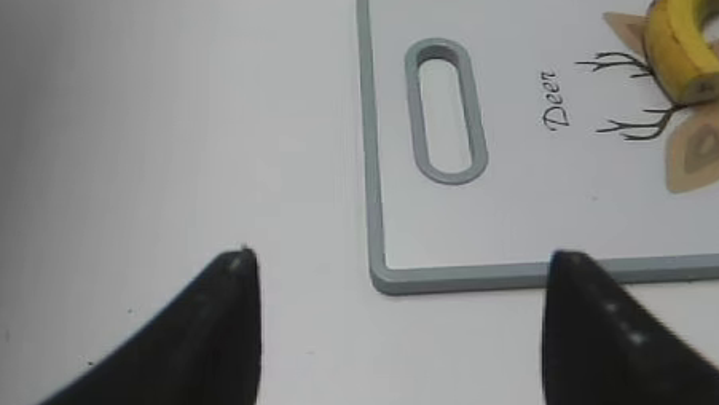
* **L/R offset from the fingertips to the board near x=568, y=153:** right: 9.7 cm
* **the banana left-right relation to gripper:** right
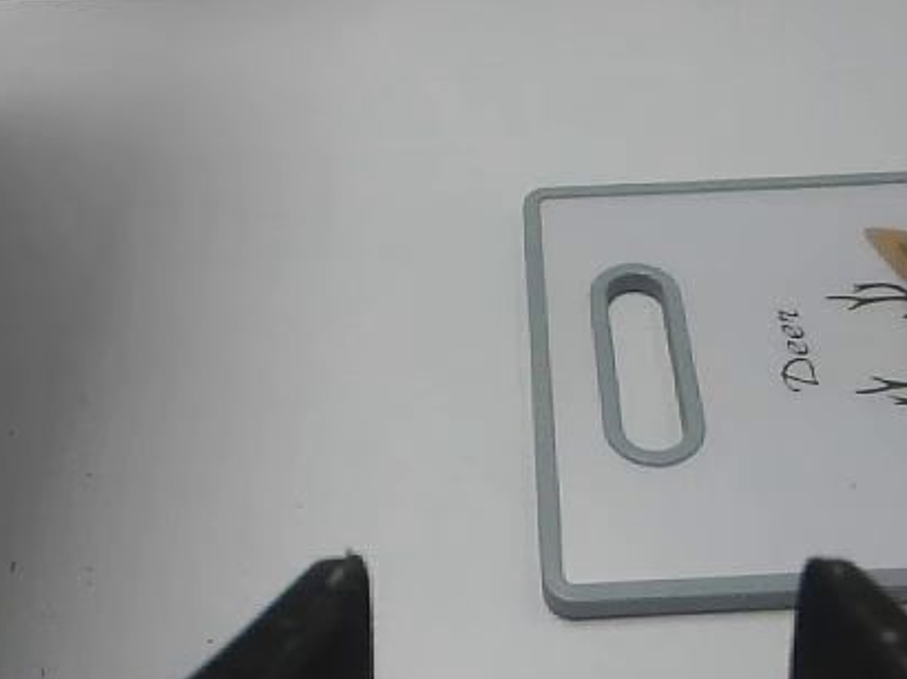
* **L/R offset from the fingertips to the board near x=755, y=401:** right: 7.6 cm
